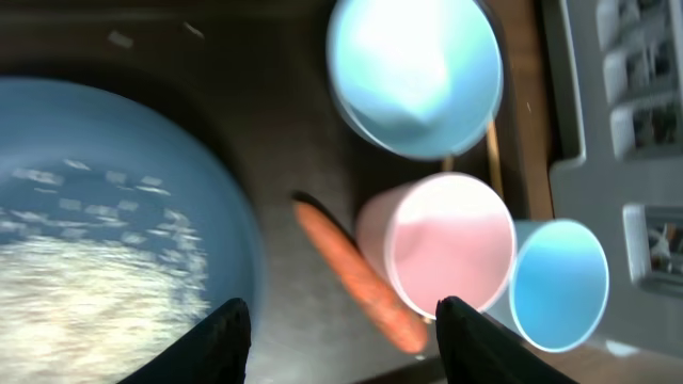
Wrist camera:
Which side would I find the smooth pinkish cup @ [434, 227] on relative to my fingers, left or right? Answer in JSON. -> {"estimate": "right"}
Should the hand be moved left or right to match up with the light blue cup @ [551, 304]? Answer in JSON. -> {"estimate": "right"}
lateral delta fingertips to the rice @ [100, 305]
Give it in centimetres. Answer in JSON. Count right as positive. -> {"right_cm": -14.0}
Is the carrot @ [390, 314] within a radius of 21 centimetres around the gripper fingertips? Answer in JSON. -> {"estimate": true}
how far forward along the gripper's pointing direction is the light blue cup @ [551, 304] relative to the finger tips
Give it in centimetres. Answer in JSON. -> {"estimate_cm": 10.0}
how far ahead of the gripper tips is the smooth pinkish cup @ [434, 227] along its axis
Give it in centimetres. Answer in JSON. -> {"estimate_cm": 13.4}
